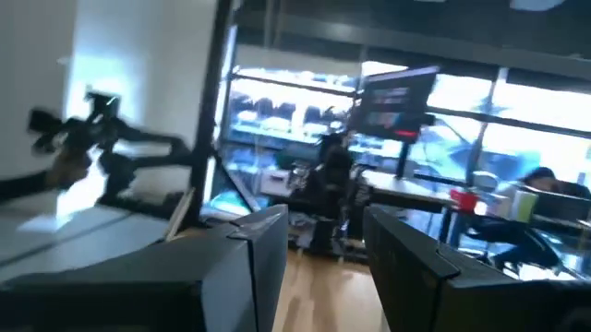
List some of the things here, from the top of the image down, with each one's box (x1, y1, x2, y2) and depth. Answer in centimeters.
- black monitor: [348, 66, 439, 144]; 129.9 cm
- black office chair: [229, 96, 256, 124]; 359.6 cm
- black office chair: [254, 98, 274, 120]; 354.4 cm
- black office chair: [274, 102, 296, 122]; 351.2 cm
- black office chair: [303, 106, 321, 125]; 346.7 cm
- black office chair: [320, 107, 337, 126]; 342.2 cm
- red container: [450, 189, 478, 212]; 225.6 cm
- green cup: [512, 191, 537, 222]; 214.9 cm
- black monitor: [533, 191, 591, 221]; 217.0 cm

